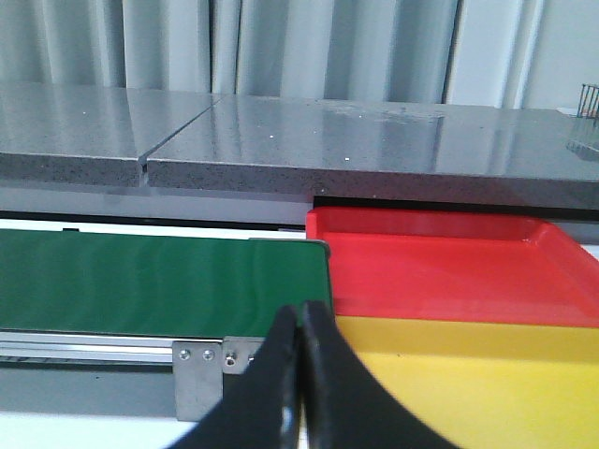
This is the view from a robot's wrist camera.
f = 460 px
To line the gripper up with the yellow tray located at column 491, row 385, it should move 15.0 cm to the right and 18.6 cm down.
Measured along the approach axis, the fingertips are short of the yellow tray located at column 491, row 385 by 20.0 cm.
